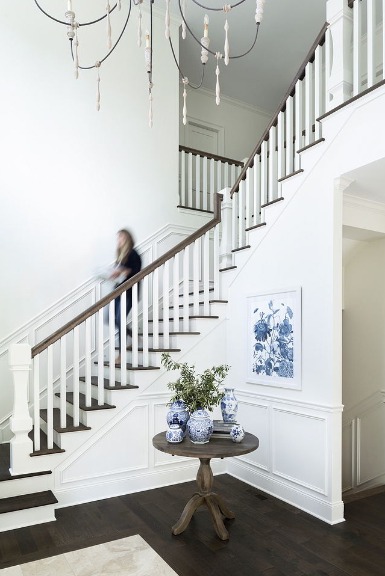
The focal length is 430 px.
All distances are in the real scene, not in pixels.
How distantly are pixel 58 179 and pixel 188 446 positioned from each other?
3426 millimetres

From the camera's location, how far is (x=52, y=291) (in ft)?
15.8

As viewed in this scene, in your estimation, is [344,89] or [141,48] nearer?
[344,89]

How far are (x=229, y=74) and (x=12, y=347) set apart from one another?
19.2ft

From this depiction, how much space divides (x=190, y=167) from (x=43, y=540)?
4770mm

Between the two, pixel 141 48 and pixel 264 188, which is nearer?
pixel 264 188

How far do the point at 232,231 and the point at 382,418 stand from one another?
2492mm

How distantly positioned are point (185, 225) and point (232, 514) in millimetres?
3728

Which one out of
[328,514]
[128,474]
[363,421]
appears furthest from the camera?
[363,421]

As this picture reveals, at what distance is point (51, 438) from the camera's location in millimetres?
3541

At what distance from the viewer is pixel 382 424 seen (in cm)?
442

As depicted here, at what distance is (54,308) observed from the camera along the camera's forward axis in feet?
15.7

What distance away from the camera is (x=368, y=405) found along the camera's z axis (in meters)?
4.51

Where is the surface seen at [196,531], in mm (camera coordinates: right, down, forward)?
(31, 1777, 3117)

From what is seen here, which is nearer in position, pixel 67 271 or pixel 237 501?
pixel 237 501

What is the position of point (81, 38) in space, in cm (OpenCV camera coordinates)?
(-132, -297, 510)

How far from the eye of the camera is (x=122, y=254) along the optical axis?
203 inches

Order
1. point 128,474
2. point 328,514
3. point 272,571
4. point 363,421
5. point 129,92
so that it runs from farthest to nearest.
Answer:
point 129,92 > point 363,421 > point 128,474 > point 328,514 > point 272,571

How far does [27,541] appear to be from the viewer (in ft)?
9.85

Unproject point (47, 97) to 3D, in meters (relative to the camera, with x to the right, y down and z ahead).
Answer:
(-1.65, -2.17, 4.89)

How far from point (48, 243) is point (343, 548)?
156 inches

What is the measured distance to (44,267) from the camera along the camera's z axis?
15.7 feet

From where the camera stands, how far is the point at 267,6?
5558mm
